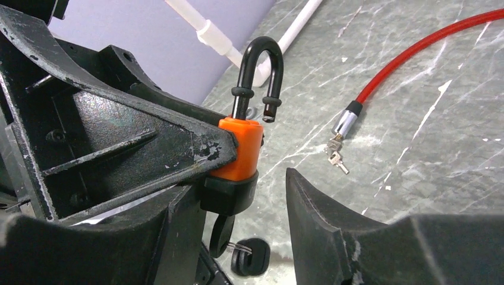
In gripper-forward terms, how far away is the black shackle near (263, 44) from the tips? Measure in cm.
approx. 2.9 centimetres
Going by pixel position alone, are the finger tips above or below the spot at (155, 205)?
above
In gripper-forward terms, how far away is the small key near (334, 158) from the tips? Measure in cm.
approx. 15.6 centimetres
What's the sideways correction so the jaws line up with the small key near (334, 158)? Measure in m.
right 0.127 metres
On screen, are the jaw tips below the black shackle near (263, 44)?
yes
